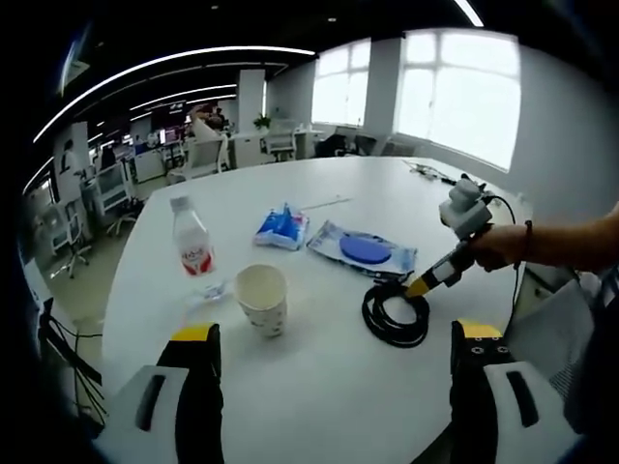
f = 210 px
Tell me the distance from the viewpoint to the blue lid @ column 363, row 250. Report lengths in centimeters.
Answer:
That's 40.7 centimeters.
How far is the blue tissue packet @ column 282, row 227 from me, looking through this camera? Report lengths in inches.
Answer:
About 17.1 inches.
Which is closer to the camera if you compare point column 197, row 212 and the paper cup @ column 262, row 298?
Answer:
Pretty sure it's the paper cup @ column 262, row 298.
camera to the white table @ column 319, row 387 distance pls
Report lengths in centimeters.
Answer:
It's roughly 19.6 centimeters from the lens.
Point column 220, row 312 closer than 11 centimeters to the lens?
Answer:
No
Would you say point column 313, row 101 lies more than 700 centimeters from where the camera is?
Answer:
No
